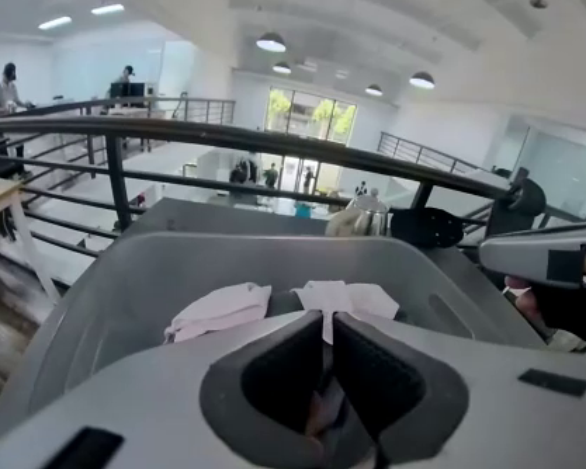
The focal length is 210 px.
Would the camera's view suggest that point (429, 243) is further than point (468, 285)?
Yes

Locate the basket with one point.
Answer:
[89, 301]

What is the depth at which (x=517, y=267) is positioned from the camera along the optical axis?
8.8 centimetres

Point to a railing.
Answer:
(228,132)

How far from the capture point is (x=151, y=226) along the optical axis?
0.59 m

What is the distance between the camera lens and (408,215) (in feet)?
2.65

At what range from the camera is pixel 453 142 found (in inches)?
151.19

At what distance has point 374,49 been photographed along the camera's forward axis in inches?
162.77

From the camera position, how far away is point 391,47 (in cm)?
373.6

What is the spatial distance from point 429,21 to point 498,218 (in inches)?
183.16

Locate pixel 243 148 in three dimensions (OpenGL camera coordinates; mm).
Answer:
(-192, 319, -758)

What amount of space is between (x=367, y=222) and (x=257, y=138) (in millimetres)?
506

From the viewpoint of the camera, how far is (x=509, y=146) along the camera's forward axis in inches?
125.25

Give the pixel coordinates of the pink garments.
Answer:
(221, 306)

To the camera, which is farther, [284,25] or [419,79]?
[284,25]

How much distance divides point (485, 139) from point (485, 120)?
0.44 meters

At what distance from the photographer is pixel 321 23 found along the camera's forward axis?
358.0 centimetres

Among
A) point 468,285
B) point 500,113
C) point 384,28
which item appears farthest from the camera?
point 384,28

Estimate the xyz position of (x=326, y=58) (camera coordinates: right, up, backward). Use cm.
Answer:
(82.7, 521.2, -497.9)

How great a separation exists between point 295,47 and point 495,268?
7.17 metres
